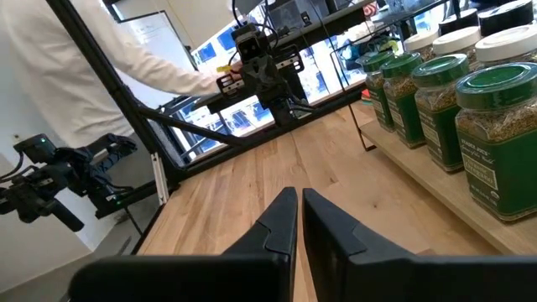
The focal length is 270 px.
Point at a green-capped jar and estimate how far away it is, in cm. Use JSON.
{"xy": [497, 91], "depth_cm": 16.9}
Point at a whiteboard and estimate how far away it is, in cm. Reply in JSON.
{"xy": [149, 28], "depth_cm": 300.7}
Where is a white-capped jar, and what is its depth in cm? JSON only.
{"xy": [508, 46], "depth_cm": 21.0}
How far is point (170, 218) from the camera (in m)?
0.592
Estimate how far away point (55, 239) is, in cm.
239.5
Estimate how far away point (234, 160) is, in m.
0.740
